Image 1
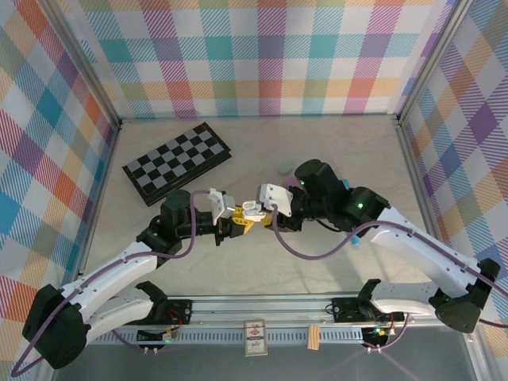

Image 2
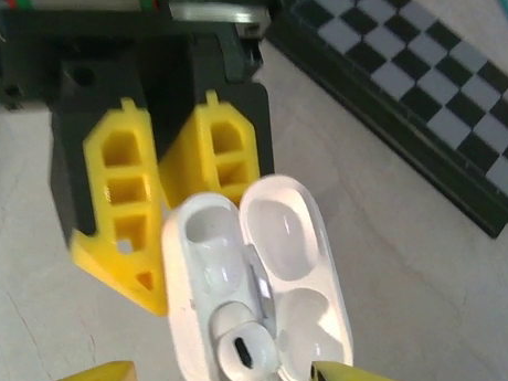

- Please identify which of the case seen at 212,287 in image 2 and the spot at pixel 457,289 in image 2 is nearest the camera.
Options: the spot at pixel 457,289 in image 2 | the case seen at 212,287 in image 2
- the case seen at 212,287 in image 2
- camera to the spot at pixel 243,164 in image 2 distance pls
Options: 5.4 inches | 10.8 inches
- 5.4 inches
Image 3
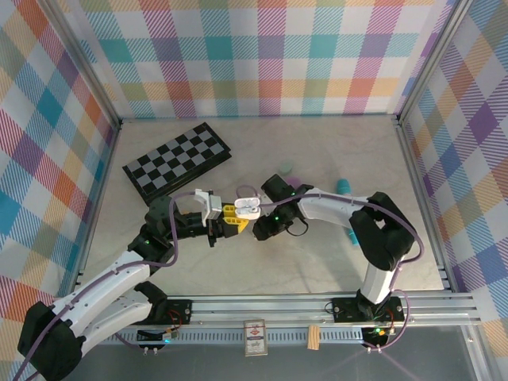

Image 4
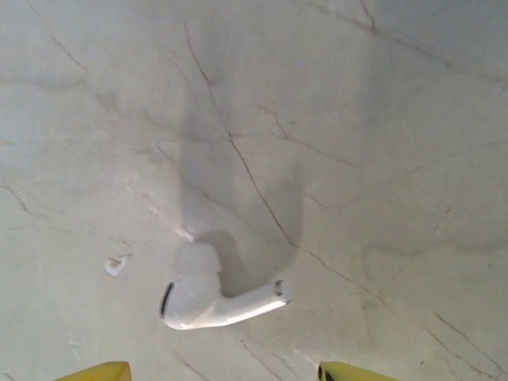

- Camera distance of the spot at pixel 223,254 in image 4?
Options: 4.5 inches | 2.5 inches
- 4.5 inches
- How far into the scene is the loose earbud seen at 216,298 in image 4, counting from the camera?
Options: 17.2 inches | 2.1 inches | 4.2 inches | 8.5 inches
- 4.2 inches
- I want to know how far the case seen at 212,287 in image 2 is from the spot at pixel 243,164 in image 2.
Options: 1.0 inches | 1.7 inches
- 1.7 inches
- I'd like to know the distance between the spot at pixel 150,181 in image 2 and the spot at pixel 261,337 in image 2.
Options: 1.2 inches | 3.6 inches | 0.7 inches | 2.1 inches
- 2.1 inches
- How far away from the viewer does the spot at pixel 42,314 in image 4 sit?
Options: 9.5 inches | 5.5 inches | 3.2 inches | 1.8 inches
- 5.5 inches
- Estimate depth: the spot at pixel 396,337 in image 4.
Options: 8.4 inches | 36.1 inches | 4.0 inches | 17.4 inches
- 4.0 inches
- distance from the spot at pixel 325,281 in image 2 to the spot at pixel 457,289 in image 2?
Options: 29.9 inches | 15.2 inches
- 15.2 inches
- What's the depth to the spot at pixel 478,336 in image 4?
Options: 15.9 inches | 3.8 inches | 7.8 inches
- 3.8 inches
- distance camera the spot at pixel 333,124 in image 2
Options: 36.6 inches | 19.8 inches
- 19.8 inches
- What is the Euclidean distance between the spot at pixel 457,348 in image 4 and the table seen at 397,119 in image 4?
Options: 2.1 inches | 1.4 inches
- 2.1 inches
